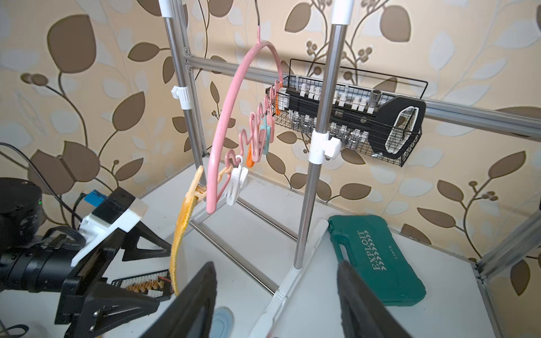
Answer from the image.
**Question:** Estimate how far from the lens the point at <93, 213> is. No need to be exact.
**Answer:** ~23cm

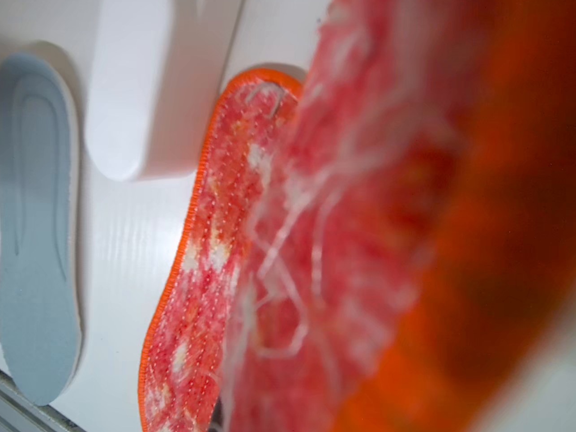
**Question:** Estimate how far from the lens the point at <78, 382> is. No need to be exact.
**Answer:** ~21cm

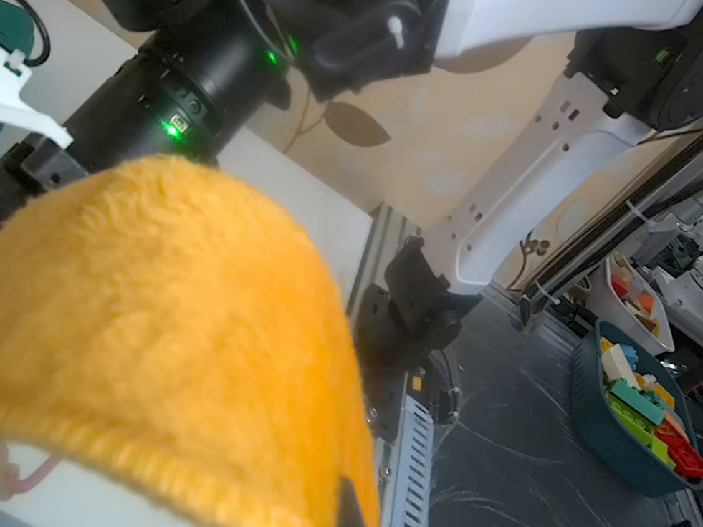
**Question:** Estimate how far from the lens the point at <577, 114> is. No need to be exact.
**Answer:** ~37cm

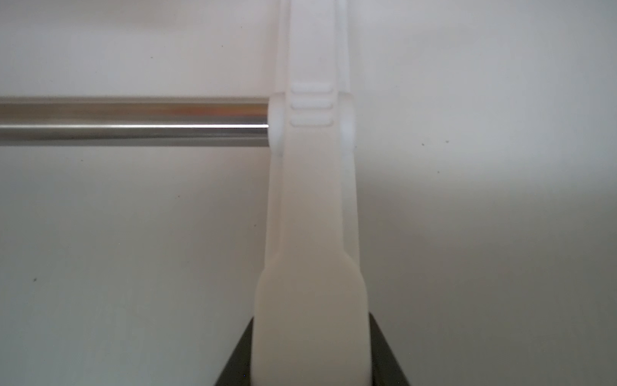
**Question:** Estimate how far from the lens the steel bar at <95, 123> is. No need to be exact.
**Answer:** ~13cm

